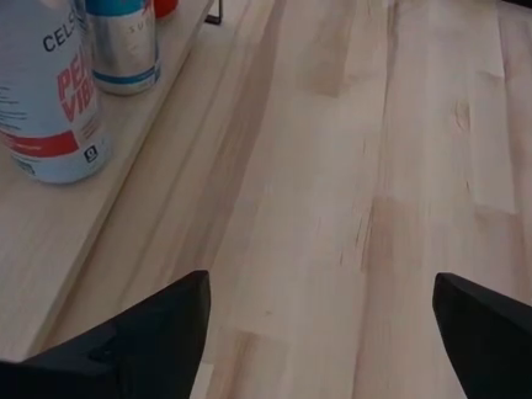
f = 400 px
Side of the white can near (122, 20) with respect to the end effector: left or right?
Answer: Left.
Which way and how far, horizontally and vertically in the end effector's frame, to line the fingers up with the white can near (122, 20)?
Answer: Left 118 millimetres, up 91 millimetres.
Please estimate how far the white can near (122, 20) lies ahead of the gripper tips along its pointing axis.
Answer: 176 millimetres.
